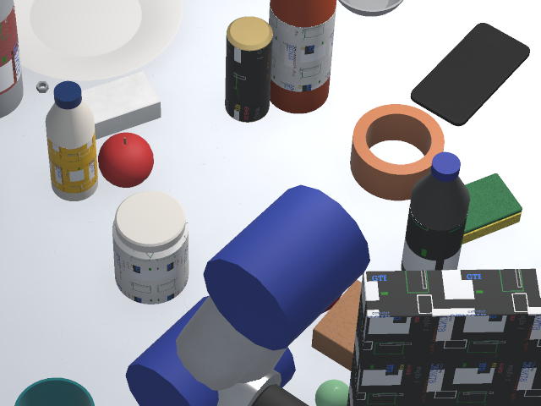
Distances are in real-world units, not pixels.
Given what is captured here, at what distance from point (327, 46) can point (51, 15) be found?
0.37 metres

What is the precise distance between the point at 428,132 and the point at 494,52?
18.9cm

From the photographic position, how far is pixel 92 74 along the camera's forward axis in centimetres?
226.5

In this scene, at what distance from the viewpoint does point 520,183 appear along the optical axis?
220.3cm

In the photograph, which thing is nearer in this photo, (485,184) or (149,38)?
(485,184)

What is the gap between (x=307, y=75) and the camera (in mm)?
2205

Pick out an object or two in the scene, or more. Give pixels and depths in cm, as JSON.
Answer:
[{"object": "box", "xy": [122, 104], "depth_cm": 221.8}, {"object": "bottle", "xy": [436, 217], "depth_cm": 200.1}]

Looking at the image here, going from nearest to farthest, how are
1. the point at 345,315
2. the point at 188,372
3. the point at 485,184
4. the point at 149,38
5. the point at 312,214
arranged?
the point at 312,214
the point at 188,372
the point at 345,315
the point at 485,184
the point at 149,38

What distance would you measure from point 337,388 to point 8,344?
0.36 m

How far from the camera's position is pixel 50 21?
2.33 m

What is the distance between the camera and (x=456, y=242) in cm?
204.5

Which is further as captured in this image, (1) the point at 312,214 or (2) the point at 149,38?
(2) the point at 149,38

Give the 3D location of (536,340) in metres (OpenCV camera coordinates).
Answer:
(0.252, 0.130, 1.793)

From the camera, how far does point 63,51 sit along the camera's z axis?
2302mm

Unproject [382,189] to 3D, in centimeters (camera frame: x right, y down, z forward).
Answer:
(12.8, -1.6, 216.9)

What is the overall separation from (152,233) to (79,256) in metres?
0.15

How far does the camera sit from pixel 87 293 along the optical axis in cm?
208.7

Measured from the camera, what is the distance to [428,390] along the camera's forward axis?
1856mm
